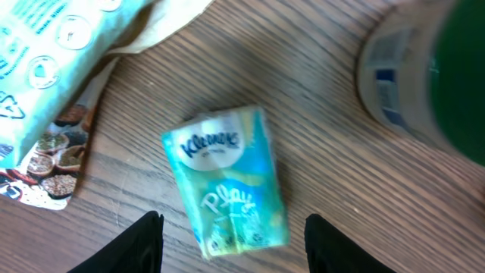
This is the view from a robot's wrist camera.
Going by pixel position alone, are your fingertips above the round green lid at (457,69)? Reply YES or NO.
NO.
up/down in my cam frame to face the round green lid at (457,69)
Move the hand up.
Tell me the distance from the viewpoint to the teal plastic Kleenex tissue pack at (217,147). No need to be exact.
12 cm or so.
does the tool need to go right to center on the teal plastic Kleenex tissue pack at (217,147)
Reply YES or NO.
NO
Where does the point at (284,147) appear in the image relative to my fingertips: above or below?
The point at (284,147) appears above the fingertips in the image.
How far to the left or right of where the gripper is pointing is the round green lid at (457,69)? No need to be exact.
Maybe 5 cm to the right.
